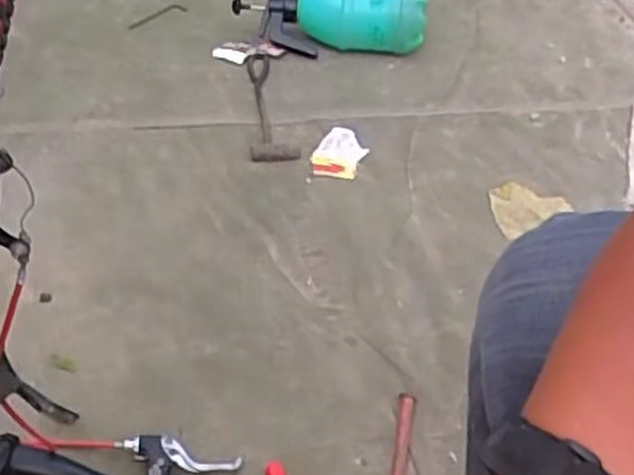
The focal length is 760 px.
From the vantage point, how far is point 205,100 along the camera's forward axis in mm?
1236

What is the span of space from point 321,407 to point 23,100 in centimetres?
73.7

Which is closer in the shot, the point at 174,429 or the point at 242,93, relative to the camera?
the point at 174,429

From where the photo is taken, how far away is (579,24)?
1.44 metres

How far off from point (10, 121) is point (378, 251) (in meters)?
0.62

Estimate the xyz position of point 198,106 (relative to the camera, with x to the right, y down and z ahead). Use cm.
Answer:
(-19.4, -21.3, 122.7)

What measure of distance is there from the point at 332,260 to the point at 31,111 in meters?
0.58

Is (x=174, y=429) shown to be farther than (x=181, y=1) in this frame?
No

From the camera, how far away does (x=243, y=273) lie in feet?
3.25

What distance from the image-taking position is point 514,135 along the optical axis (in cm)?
120.9

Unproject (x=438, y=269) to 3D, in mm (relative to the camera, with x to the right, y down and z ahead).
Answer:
(158, 42, 1008)

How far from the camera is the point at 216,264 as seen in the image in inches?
39.83

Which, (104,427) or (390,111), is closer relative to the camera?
(104,427)

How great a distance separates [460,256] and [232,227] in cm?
31.0

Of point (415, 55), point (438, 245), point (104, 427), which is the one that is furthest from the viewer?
point (415, 55)

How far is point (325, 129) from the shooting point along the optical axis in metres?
1.19

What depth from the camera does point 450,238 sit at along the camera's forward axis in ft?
3.45

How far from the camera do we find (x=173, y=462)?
0.74m

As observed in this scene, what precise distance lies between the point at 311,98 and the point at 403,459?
2.200ft

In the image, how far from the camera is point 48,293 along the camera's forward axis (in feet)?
3.04

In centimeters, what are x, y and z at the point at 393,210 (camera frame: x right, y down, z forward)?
(10.7, -3.8, 108.1)

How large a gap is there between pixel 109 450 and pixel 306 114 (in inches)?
25.98

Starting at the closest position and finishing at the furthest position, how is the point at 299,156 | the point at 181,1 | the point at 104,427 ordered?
the point at 104,427 < the point at 299,156 < the point at 181,1
